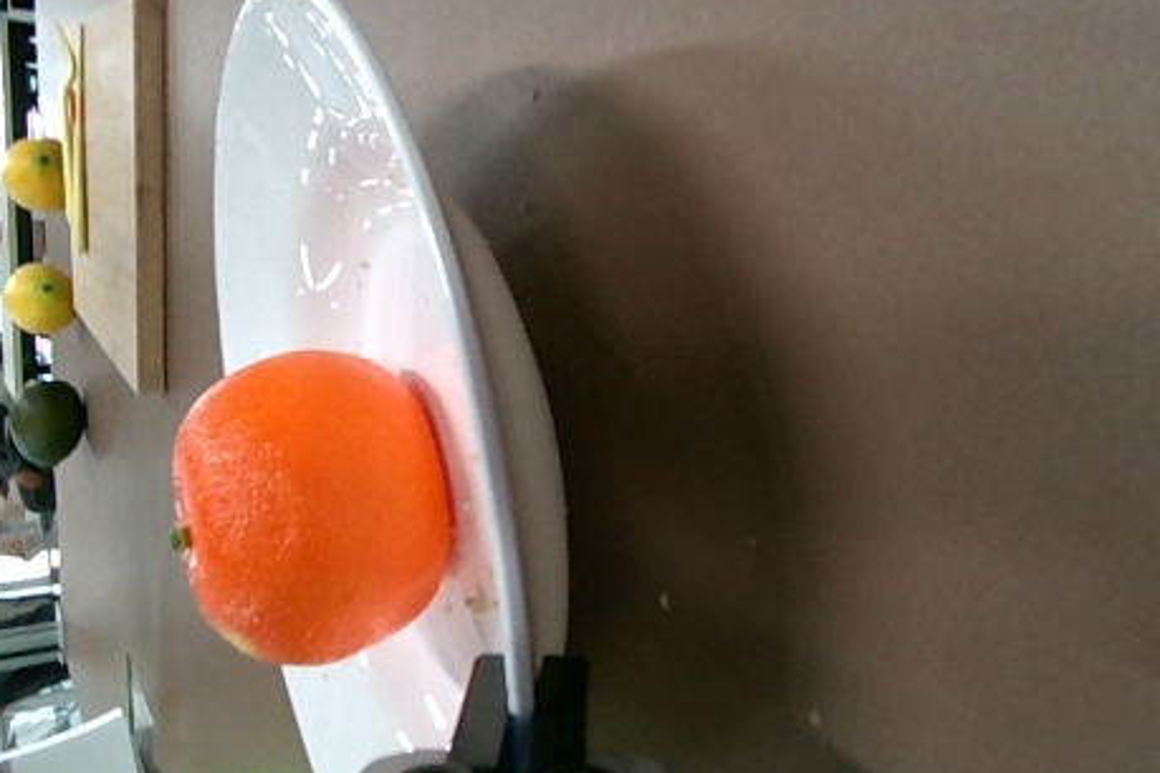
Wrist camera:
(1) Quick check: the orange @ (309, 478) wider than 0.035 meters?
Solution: Yes.
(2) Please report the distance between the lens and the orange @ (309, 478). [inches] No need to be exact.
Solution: It's about 8 inches away.
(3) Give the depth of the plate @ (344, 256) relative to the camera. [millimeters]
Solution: About 255 millimeters.
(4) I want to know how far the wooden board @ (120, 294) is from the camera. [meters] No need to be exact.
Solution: It's roughly 0.64 meters from the lens.
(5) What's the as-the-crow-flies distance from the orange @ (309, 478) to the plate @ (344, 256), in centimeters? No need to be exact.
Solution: Approximately 8 centimeters.
